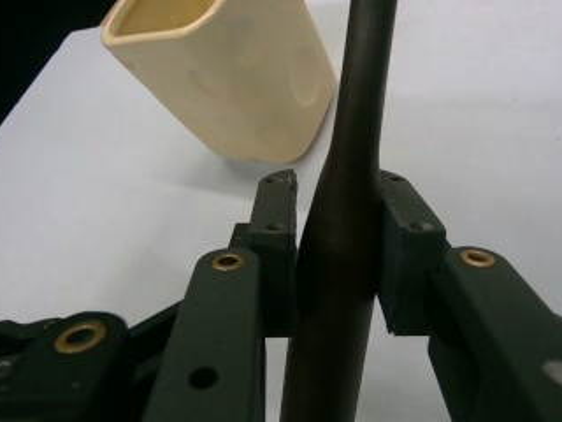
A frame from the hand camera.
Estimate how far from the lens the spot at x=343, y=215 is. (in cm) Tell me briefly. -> That's 8.6 cm.
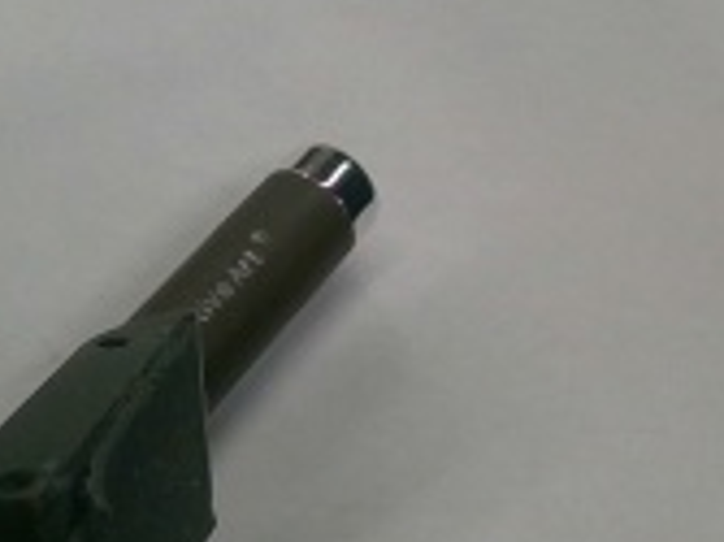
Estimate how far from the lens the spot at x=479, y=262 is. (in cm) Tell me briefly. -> That's 18.8 cm.
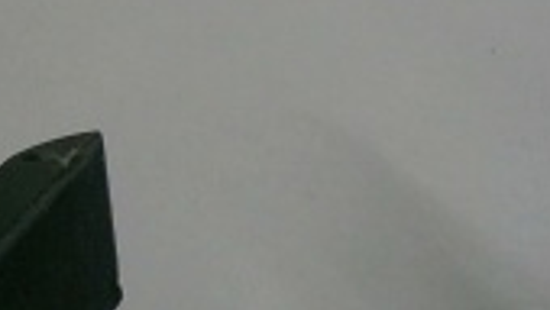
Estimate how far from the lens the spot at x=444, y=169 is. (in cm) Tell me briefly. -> That's 16.4 cm.
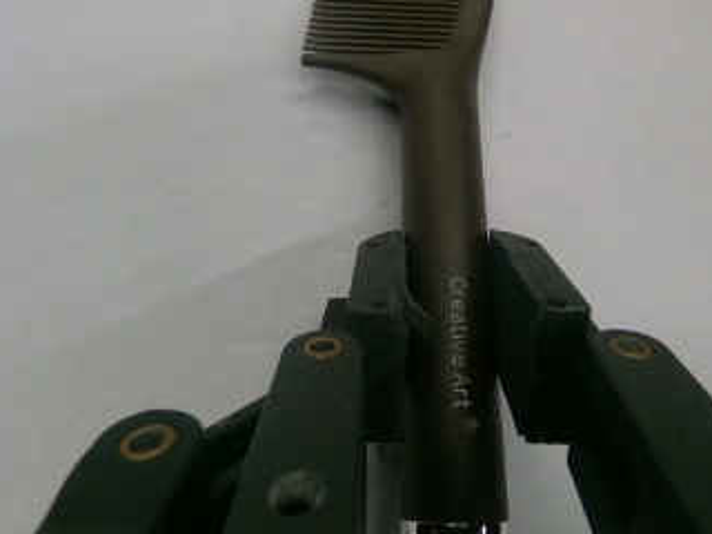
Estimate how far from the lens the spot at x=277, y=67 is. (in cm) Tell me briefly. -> That's 13.4 cm.
